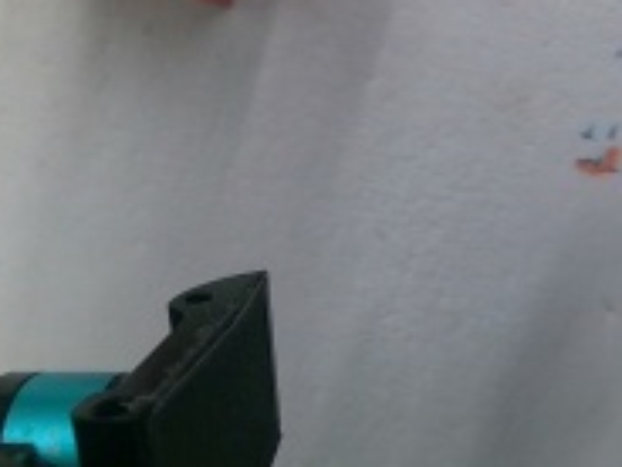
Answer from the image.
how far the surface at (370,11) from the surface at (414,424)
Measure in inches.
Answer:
3.5 inches
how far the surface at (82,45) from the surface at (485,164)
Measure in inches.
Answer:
3.3 inches
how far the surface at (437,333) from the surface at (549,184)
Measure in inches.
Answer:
1.6 inches
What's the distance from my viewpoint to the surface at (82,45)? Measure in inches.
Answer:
6.3 inches
